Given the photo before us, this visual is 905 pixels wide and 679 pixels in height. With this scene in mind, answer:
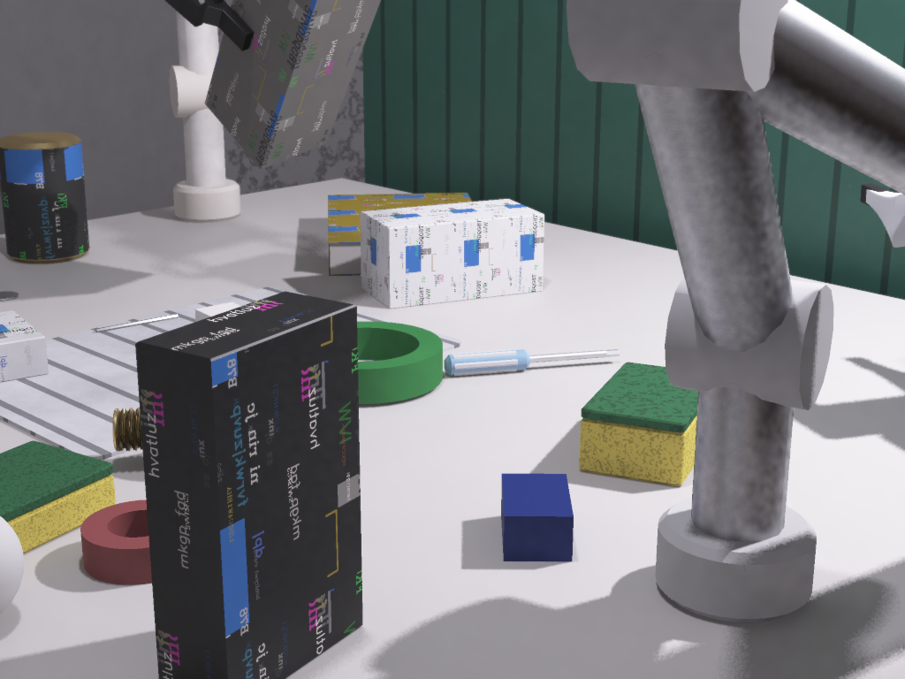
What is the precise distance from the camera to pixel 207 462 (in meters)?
0.522

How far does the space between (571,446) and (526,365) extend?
138mm

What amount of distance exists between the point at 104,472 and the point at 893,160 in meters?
0.428

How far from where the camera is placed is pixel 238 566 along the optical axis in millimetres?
540

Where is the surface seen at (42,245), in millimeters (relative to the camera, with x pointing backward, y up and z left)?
(-1242, 85, 371)

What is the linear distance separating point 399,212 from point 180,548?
0.638 meters

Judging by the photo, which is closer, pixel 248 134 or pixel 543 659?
pixel 543 659

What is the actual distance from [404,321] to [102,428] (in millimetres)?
300

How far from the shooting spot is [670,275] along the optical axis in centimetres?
121.8

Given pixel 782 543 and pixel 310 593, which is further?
pixel 782 543

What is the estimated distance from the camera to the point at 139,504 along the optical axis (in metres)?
0.703

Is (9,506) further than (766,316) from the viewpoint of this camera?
Yes

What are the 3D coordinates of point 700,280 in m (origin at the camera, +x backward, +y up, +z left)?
(-0.567, 0.024, -0.102)

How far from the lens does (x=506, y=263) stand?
114.4 centimetres

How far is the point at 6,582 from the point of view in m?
0.605

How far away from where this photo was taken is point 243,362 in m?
0.522

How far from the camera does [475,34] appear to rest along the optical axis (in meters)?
1.504
